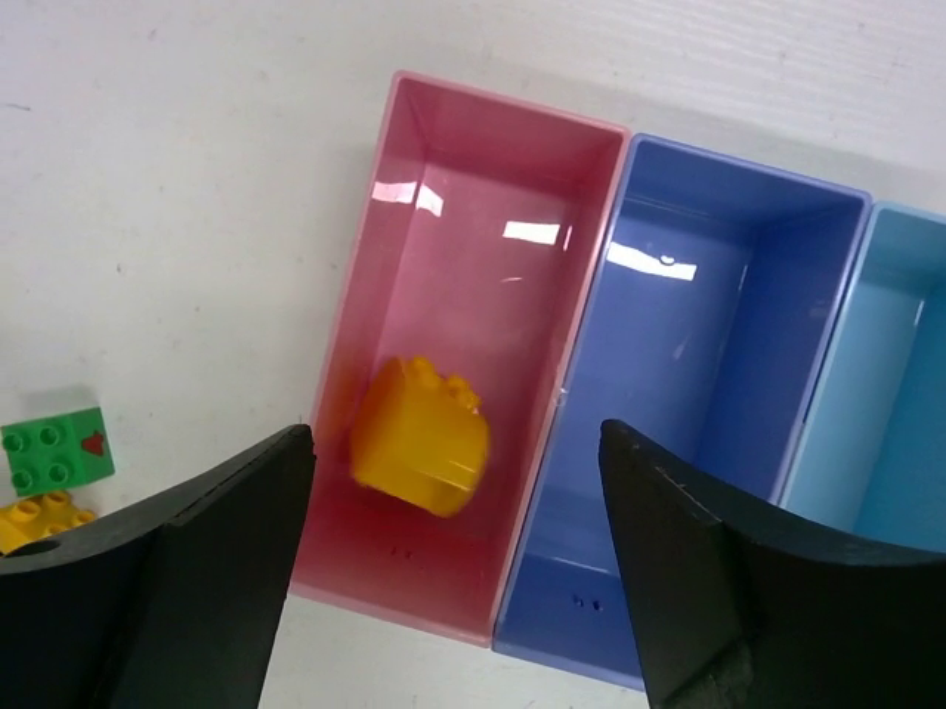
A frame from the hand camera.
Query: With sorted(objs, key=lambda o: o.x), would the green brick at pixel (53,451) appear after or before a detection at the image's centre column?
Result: before
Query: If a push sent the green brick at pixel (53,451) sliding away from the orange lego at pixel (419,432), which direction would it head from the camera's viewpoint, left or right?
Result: left
